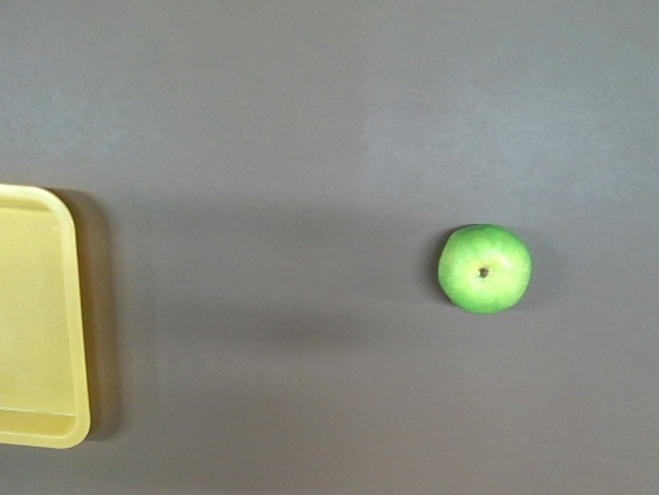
Q: Estimate the apple seen at 485,263's real width, not how big it looks in the image.
A: 7.5 cm
Q: For this image, determine the depth of the apple seen at 485,263.
A: 42.5 cm
Q: How distant is the tray seen at 19,362 from the apple seen at 485,263?
A: 49.1 cm
